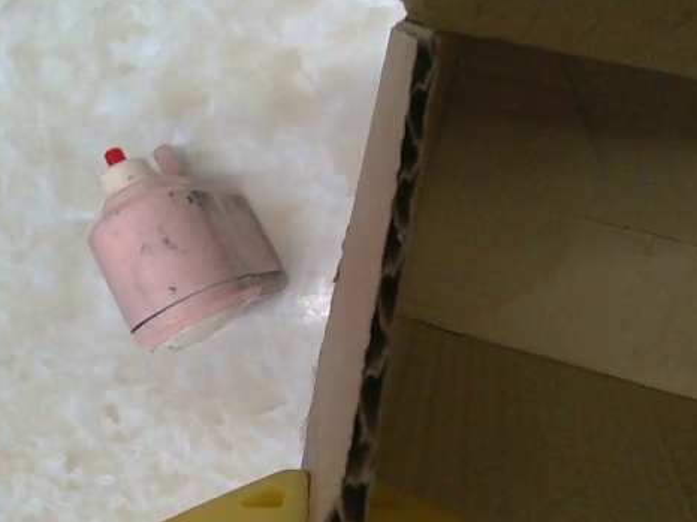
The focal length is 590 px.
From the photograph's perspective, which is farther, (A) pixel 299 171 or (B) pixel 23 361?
(B) pixel 23 361

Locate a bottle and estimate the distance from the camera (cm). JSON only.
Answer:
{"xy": [184, 265], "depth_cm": 24.2}

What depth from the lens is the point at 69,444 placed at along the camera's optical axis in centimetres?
36.1

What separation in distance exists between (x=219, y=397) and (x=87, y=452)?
103 millimetres

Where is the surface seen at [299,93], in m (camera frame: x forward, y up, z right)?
(0.312, 0.088, -0.026)

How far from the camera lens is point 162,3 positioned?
327 mm

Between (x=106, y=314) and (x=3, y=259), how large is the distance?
83mm

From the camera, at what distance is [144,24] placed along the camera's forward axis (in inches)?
13.00

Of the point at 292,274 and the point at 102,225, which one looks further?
the point at 292,274

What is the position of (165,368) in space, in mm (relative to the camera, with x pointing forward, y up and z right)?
(341, -64, -109)

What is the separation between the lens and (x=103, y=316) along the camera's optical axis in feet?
1.144

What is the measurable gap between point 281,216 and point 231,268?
0.068m

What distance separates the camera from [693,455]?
21.8 cm

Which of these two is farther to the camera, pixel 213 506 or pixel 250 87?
pixel 250 87

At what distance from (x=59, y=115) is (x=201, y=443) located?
0.703ft

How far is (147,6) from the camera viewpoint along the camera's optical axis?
12.95 inches

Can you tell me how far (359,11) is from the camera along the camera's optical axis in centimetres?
30.2

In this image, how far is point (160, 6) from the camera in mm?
327
